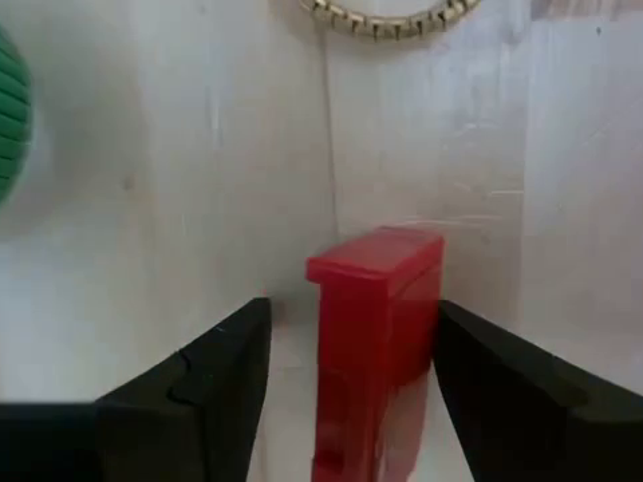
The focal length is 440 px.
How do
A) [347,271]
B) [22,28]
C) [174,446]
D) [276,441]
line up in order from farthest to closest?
[276,441] > [22,28] > [347,271] > [174,446]

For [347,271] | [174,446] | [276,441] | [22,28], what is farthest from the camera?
[276,441]

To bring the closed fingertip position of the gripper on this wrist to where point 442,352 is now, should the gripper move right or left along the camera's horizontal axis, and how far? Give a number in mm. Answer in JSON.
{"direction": "right", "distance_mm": 19}

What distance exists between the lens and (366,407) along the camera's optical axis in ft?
0.258

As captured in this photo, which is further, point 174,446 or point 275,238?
point 275,238

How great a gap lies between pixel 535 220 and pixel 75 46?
112 millimetres

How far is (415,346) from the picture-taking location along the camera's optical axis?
0.291ft

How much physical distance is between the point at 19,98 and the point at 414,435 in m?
0.114

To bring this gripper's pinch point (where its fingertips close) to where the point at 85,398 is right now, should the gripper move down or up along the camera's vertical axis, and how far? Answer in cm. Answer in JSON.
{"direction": "down", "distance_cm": 2.4}

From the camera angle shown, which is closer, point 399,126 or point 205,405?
point 205,405

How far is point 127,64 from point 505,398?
4.01 inches

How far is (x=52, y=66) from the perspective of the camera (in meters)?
0.097

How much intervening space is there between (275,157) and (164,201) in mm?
29

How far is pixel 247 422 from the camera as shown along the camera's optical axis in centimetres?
8.2

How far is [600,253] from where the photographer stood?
0.341 feet

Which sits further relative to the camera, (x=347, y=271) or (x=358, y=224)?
(x=358, y=224)

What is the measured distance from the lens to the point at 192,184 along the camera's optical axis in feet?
0.336

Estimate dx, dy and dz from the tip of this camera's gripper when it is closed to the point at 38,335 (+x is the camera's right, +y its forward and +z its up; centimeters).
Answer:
(-8.3, 0.4, -0.6)

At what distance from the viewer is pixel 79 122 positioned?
0.327 feet

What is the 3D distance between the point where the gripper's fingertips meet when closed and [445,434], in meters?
0.042

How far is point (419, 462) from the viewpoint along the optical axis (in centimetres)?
11.8

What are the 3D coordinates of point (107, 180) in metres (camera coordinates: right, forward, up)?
(-0.051, 0.103, 0.015)

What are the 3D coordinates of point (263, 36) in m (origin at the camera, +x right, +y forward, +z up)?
(-0.013, 0.094, 0.044)

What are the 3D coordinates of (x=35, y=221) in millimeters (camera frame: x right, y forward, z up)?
(-71, 106, 5)

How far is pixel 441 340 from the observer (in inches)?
3.83

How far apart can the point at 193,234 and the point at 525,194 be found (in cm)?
7.9
